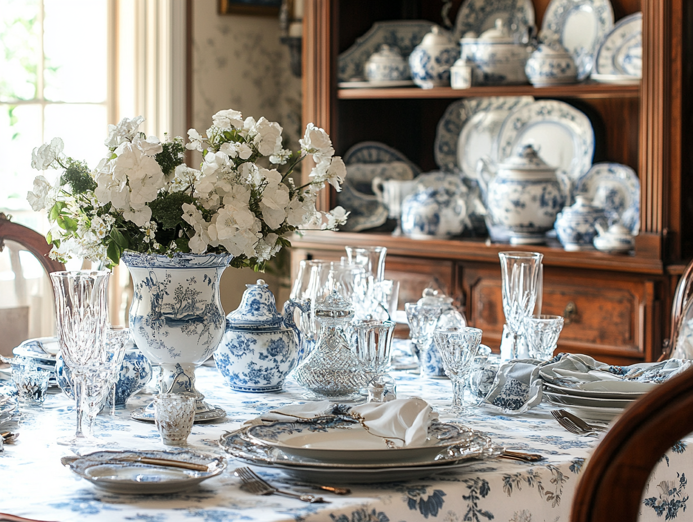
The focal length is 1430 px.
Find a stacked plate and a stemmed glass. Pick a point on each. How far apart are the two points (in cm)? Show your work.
Stacked plate: pixel (354, 450), depth ≈ 147.9 cm
Stemmed glass: pixel (84, 341), depth ≈ 166.5 cm
Gap in the image plane ≈ 33.0 cm
Depth gap = 166.5 − 147.9 = 18.6 cm
Distance = √(gap in the image plane² + depth gap²) = √(33.0² + 18.6²) = 37.9 cm
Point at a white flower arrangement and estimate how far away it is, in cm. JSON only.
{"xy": [185, 193], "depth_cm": 171.6}
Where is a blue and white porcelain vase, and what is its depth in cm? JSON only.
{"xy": [178, 316], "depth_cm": 172.5}
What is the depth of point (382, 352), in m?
1.757
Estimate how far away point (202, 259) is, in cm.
172.1
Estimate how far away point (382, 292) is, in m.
2.126
